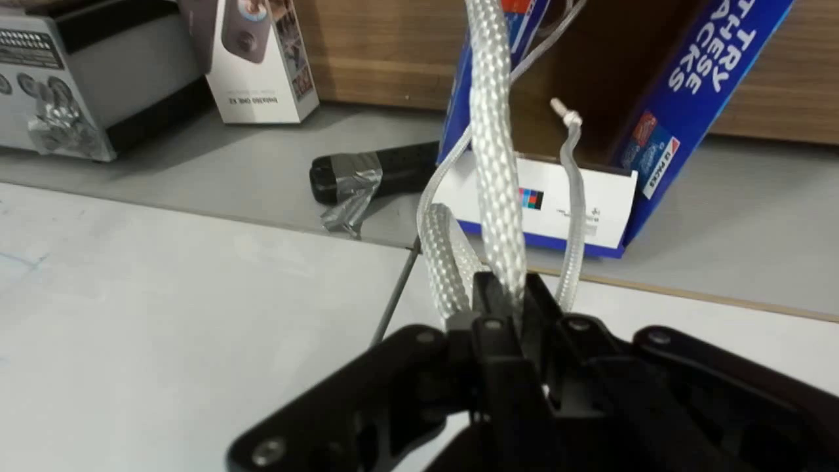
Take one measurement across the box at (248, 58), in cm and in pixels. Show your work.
Physical span ≈ 12.6 cm
Opposite edges: (203, 70), (303, 44)
Span in pixels = √((303 − 203)² + (70 − 44)²) = 103 px
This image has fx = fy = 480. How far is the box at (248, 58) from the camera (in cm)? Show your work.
Depth = focal length × physical span ÷ span in pixels = 480 × 12.6 ÷ 103 = 58.7 cm
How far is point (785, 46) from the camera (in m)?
0.463
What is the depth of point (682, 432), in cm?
8.0
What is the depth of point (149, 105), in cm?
54.7
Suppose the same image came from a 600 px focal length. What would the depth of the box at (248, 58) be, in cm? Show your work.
Depth = focal length × physical span ÷ span in pixels = 600 × 12.6 ÷ 103 = 73.4 cm
